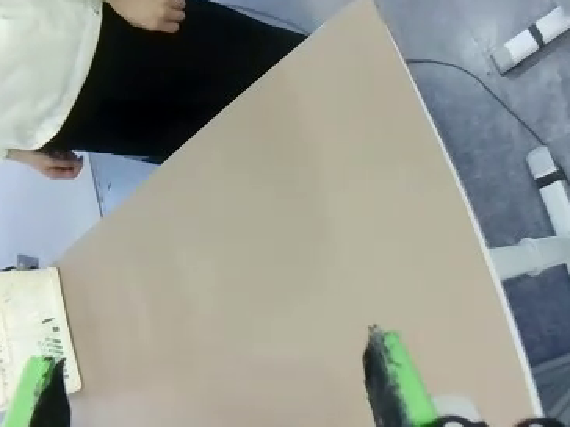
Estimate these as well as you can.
**Question:** Find the distance between point (169,418) and the camera.
A) 359 centimeters
B) 753 centimeters
C) 81 centimeters
D) 171 centimeters
**Answer:** C) 81 centimeters

**Question:** When you look at this picture and think about how far things are from the camera, which would you say is nearer, point (188,279) or point (368,133)?
A) point (368,133)
B) point (188,279)
**Answer:** A) point (368,133)

**Question:** How big is the depth gap between point (548,154) and point (348,282)?
A) 75 centimeters
B) 134 centimeters
**Answer:** A) 75 centimeters

**Question:** I want the one farther from the camera, point (328,335) or point (475,304).
A) point (328,335)
B) point (475,304)
**Answer:** A) point (328,335)

**Question:** Distance of point (475,304) relative to point (348,282)?
A) 15 centimeters
B) 8 centimeters
**Answer:** A) 15 centimeters

**Question:** So how far is point (169,418) from point (548,154)?
A) 412 centimeters
B) 112 centimeters
C) 215 centimeters
D) 789 centimeters
**Answer:** B) 112 centimeters

**Question:** If I drew a straight line from point (188,279) to point (368,133), how long would it be?
A) 24 centimeters
B) 35 centimeters
C) 50 centimeters
D) 17 centimeters
**Answer:** B) 35 centimeters

